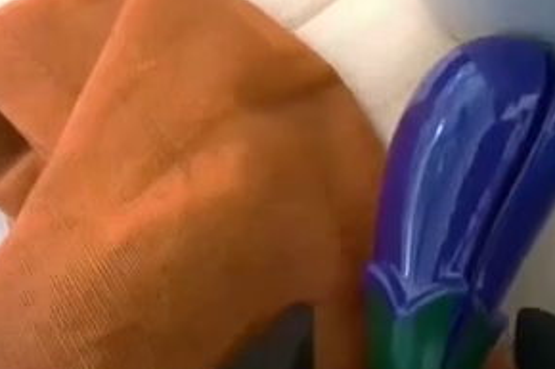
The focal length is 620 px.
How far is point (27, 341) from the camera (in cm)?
9.4
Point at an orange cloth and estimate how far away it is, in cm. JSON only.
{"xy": [161, 136], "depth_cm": 11.3}
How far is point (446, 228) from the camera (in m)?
0.097
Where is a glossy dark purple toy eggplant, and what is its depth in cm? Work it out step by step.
Location: (490, 134)
Endpoints: (379, 200), (521, 263)
Apparent span = √((521 − 379)² + (263 − 200)²) = 155 px
Real span ≈ 2.5 cm
Depth = focal length × real span ÷ apparent span = 620 × 2.5 ÷ 155 = 10.0 cm
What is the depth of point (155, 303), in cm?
9.9
